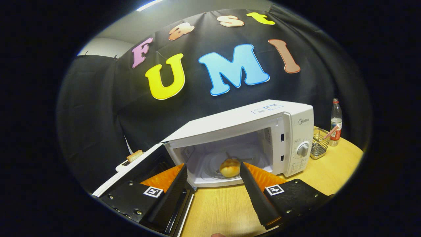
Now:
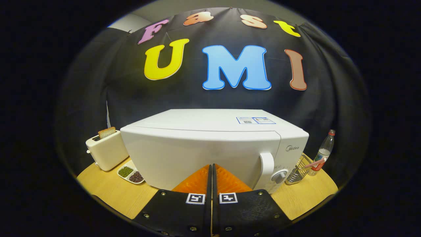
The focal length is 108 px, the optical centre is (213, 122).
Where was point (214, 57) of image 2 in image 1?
[212, 64]
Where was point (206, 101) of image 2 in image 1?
[219, 105]
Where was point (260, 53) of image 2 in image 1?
[249, 50]
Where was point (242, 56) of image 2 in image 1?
[235, 57]
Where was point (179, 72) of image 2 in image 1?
[185, 86]
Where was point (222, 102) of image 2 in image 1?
[233, 102]
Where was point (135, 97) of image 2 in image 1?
[151, 118]
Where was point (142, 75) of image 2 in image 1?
[151, 97]
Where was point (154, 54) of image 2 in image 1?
[155, 75]
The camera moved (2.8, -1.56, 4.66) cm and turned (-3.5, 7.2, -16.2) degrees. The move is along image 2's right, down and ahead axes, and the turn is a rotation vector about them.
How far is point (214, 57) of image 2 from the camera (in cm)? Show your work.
In image 1: (212, 64)
Lens distortion: too large to triangulate
Estimated depth ≈ 45.9 cm
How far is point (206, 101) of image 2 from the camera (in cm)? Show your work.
In image 1: (219, 105)
Lens distortion: too large to triangulate
Estimated depth ≈ 52.9 cm
